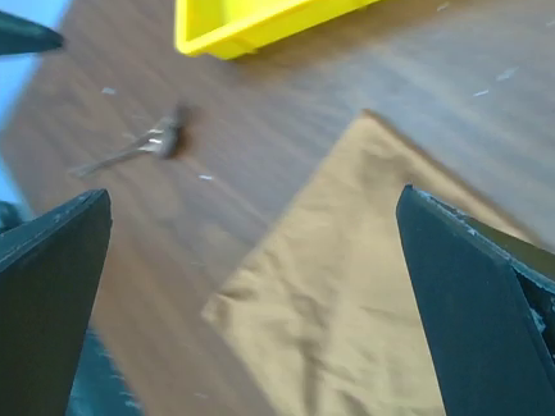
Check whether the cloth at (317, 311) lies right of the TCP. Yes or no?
Yes
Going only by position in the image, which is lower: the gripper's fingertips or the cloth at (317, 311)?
The cloth at (317, 311)
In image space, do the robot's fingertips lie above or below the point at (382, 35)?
Below
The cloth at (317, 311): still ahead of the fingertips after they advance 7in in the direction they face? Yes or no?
No
